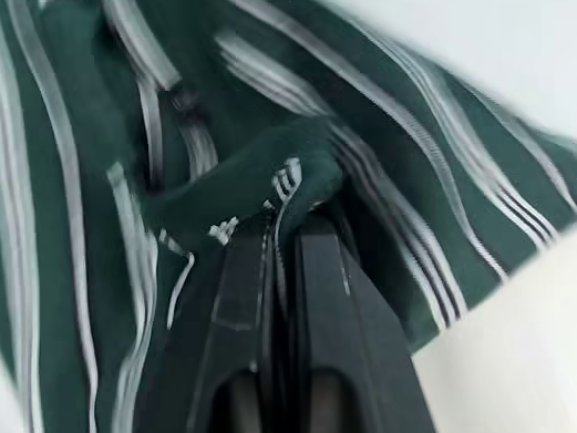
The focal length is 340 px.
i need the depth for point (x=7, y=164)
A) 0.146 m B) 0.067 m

A) 0.146 m

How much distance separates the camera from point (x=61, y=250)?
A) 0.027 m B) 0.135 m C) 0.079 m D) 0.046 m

B) 0.135 m

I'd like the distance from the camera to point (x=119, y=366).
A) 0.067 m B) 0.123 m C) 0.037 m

B) 0.123 m

